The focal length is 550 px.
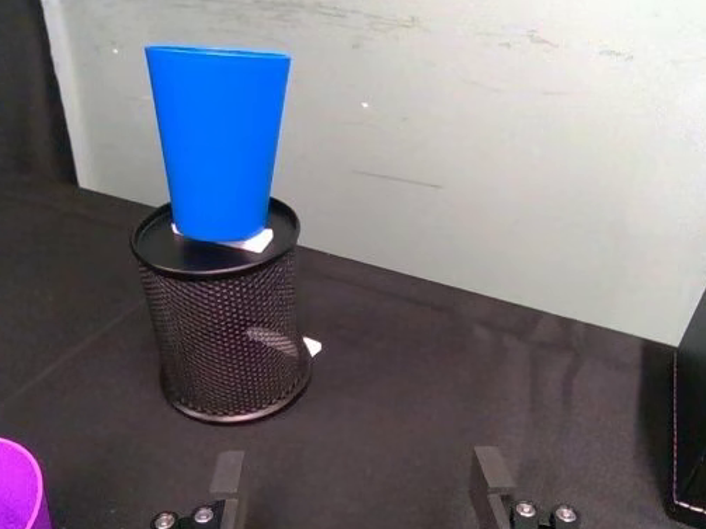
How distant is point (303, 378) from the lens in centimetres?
31.2

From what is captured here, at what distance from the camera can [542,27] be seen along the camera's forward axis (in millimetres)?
593

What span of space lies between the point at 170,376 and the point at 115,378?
5.0 cm

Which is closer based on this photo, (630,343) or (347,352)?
(347,352)

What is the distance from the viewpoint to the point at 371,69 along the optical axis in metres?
0.68

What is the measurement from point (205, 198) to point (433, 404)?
0.17 m

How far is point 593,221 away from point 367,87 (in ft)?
1.03

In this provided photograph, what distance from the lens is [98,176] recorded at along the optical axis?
0.96 metres

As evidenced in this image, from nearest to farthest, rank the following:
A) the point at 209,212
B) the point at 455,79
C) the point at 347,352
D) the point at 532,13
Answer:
the point at 209,212
the point at 347,352
the point at 532,13
the point at 455,79

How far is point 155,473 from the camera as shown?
25.7 cm

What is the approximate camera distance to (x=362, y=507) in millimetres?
250

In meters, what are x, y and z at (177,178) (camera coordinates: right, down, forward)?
(-0.075, -0.036, 0.232)

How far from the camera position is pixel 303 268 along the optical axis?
435mm

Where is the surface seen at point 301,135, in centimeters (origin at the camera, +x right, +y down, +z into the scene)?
(-7.2, -17.6, 76.1)

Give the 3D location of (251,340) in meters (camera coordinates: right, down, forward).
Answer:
(-0.049, 0.037, 0.262)

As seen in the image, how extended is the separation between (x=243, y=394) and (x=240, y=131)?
134 mm

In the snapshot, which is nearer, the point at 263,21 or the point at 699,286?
the point at 699,286

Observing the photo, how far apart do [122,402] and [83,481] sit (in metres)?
0.06

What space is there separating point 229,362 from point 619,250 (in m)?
0.55

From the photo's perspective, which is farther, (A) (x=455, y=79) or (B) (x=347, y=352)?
(A) (x=455, y=79)

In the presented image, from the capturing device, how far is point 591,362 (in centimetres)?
35.2

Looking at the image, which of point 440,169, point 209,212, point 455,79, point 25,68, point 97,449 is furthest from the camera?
point 25,68

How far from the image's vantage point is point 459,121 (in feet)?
2.20
